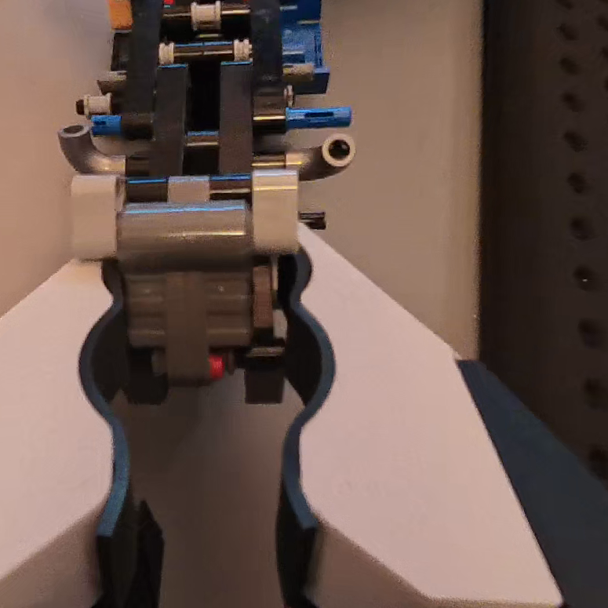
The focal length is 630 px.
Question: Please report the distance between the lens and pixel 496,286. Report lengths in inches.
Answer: Estimated at 9.3 inches.

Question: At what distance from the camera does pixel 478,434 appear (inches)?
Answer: 3.4 inches or so.

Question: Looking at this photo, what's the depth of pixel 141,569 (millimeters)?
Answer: The depth is 153 millimeters.

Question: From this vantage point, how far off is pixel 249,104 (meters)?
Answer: 0.153 meters or so.

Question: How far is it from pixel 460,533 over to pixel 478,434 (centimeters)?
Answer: Approximately 1.6 centimeters.

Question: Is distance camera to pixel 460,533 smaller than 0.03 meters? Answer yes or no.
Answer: No

